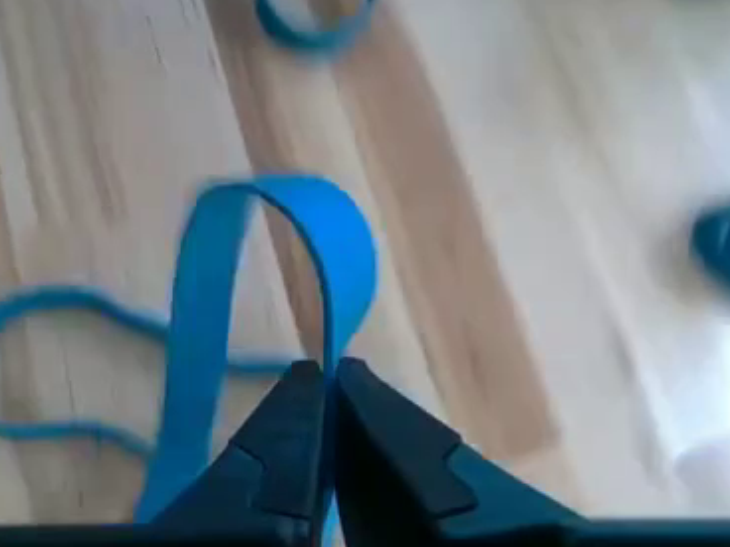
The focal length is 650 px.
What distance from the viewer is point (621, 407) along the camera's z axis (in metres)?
0.263

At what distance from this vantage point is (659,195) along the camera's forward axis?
30.4 cm

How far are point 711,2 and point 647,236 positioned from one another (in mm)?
147

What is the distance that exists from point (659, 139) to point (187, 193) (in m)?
0.217

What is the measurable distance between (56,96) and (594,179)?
0.222m

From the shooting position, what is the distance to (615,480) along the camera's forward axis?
0.830 feet

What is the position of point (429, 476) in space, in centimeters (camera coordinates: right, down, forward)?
(0.6, 2.1, 6.7)

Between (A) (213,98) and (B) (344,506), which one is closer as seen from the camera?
(B) (344,506)

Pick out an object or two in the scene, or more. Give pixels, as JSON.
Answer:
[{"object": "blue rubber band", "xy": [350, 262]}]

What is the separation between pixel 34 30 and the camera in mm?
223

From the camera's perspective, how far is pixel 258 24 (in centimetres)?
25.8

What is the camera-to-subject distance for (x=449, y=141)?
27.3cm

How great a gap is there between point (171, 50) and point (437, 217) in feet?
0.400

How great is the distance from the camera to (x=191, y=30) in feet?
0.807

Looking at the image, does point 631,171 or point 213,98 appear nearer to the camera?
point 213,98

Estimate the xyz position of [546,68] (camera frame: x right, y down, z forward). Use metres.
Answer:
(0.080, -0.092, 0.303)

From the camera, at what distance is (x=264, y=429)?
76mm

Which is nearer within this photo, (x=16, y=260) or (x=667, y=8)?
(x=16, y=260)
